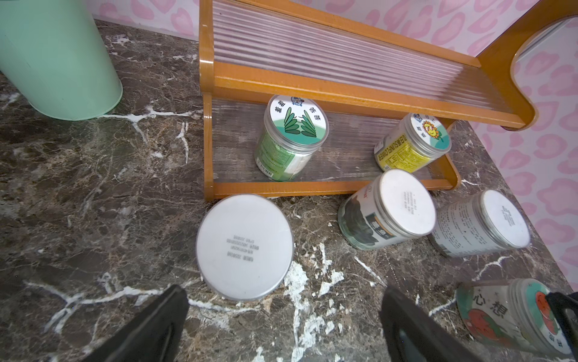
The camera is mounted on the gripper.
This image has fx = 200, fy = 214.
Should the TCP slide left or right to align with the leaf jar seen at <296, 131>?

Right

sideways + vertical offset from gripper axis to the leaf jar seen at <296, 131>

16 millimeters right; 28 millimeters up

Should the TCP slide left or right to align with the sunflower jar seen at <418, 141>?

Right

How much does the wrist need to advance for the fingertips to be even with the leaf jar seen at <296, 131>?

176 millimeters

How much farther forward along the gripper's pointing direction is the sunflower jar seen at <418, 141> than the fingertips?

245 millimeters

